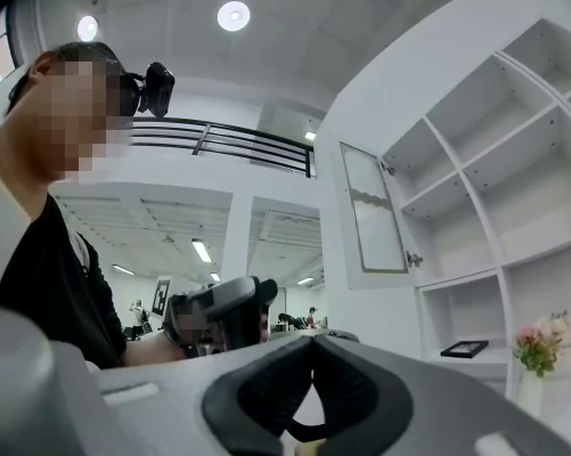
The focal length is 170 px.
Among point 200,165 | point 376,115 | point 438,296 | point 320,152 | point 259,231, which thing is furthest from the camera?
point 259,231

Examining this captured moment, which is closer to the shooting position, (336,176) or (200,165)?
(336,176)

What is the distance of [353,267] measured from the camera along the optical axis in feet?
1.451

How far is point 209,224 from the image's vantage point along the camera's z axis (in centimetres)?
284.9

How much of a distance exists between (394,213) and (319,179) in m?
1.661

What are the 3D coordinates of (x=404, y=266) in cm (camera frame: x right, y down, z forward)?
(40.6, 12.4, 49.6)

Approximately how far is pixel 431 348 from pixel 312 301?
4.543 metres

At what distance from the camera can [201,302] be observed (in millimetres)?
194

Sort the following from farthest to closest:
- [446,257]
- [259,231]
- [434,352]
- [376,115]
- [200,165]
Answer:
[259,231] > [200,165] > [376,115] > [446,257] > [434,352]

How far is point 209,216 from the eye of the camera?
266.1 cm

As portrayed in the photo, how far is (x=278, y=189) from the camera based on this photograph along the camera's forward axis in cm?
197.4

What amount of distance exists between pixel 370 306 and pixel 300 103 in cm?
382.0

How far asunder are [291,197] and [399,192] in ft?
4.541

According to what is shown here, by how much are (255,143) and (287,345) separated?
277.0 cm

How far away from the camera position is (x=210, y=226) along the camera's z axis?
2.918 meters

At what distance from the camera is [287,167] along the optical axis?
2437mm

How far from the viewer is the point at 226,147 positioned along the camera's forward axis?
2340 mm

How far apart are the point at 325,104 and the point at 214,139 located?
2.504 metres

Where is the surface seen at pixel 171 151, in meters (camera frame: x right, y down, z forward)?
(-1.516, -1.035, 2.070)

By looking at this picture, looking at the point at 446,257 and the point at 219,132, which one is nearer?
the point at 446,257

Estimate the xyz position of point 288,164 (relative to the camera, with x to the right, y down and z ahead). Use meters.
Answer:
(0.037, -0.933, 2.511)

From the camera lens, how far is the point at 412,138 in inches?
24.96

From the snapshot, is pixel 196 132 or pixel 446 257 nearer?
pixel 446 257
